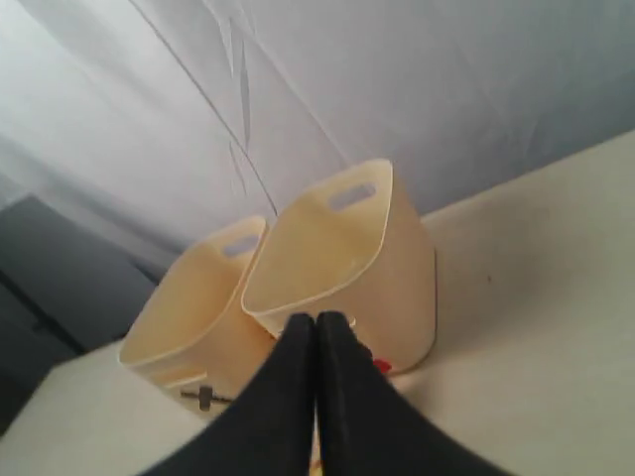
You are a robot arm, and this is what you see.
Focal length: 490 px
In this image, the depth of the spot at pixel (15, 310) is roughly 1.146 metres.
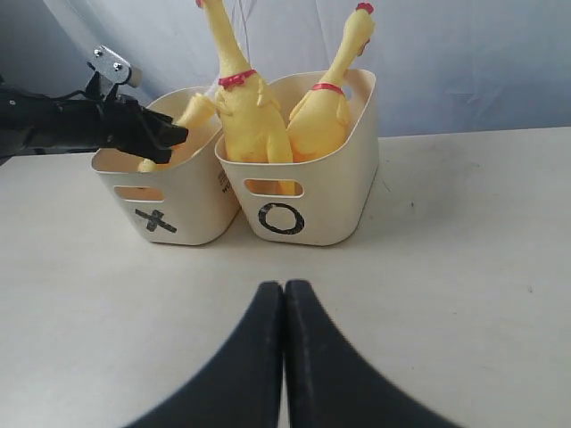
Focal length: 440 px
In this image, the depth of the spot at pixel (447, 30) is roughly 0.723 metres.
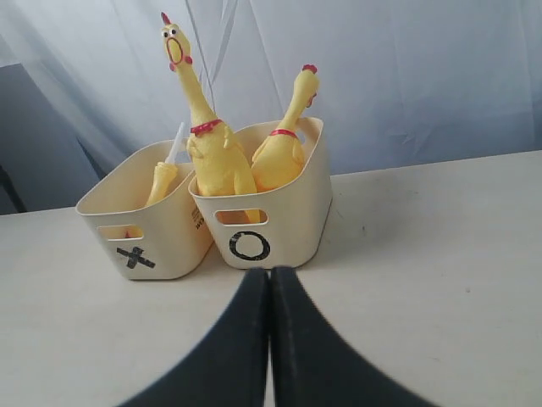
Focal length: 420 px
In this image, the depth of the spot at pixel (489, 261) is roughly 0.520 metres.
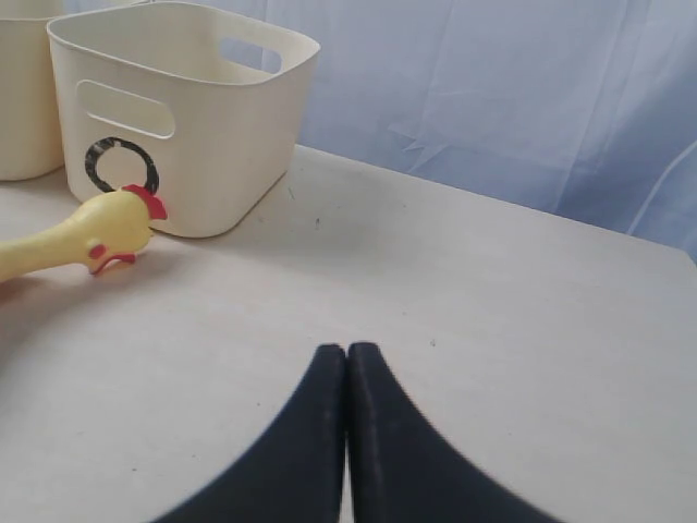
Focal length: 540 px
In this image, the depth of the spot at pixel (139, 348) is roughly 0.345 metres.
